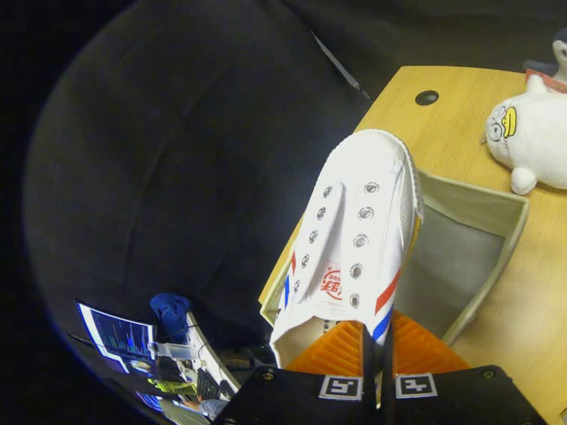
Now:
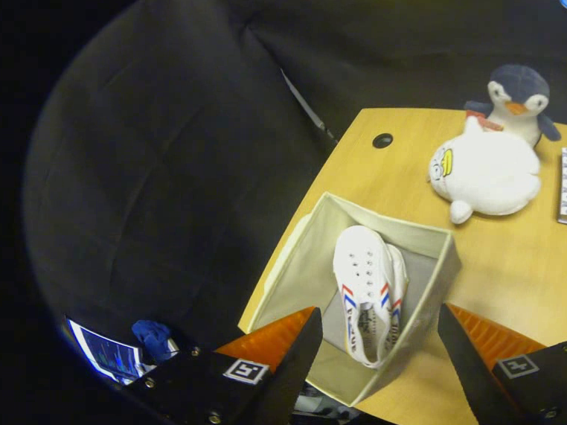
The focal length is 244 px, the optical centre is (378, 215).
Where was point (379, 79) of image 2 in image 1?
[421, 34]
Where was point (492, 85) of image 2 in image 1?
[558, 44]
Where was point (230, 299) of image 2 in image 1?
[255, 264]
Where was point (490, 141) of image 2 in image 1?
[559, 103]
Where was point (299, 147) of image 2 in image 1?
[332, 107]
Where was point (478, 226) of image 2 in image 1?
[540, 200]
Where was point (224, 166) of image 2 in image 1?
[250, 128]
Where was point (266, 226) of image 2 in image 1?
[296, 191]
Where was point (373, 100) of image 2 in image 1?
[413, 57]
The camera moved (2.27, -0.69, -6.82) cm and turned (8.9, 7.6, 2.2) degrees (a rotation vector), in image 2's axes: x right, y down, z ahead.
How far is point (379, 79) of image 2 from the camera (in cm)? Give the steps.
Match in image 1: (421, 34)
Lens distortion: too large to triangulate
Estimated depth ≈ 61.6 cm
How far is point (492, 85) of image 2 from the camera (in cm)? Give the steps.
Match in image 1: (558, 44)
Lens distortion: too large to triangulate
Estimated depth ≈ 31.2 cm
